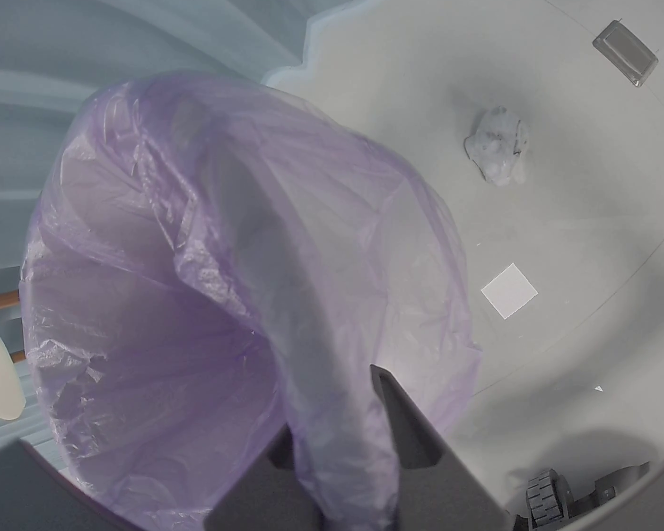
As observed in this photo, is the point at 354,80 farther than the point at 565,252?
Yes

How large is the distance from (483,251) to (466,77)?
304 mm

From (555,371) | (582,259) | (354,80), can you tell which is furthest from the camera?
(354,80)

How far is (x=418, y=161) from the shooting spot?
1.250 feet

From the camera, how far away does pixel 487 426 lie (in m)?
0.380

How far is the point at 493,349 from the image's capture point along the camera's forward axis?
362 mm

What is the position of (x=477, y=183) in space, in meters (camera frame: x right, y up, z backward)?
(0.233, 0.131, -0.339)

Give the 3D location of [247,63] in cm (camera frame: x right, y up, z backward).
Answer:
(-19.9, 43.6, -42.4)

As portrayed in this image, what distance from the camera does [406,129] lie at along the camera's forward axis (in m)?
0.379

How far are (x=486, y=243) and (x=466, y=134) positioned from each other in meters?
0.184

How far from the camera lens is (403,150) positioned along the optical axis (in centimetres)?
39.0

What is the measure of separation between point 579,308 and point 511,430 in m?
0.276

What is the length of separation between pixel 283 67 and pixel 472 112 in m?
0.433

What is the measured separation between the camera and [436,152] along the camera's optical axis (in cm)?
36.3

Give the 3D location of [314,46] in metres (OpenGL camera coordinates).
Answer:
(-0.053, 0.494, -0.433)

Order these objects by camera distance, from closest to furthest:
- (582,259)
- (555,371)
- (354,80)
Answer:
(582,259)
(555,371)
(354,80)

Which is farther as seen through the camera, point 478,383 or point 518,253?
point 478,383

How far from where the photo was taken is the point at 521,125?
0.725ft

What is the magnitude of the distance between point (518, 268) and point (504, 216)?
8.8cm

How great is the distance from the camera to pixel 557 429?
303mm

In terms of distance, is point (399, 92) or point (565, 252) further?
point (399, 92)

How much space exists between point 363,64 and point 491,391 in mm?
681

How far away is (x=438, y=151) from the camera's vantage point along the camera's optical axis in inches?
14.21
